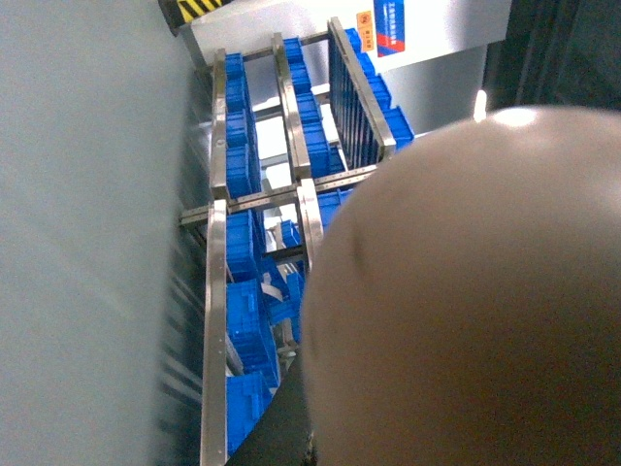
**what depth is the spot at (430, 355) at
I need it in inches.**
about 2.4 inches

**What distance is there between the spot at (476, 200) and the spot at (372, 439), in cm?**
about 4.3 centimetres

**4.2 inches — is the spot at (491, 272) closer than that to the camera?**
yes

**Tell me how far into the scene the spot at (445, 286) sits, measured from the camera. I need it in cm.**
about 6.0 centimetres

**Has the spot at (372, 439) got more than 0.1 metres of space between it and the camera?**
no

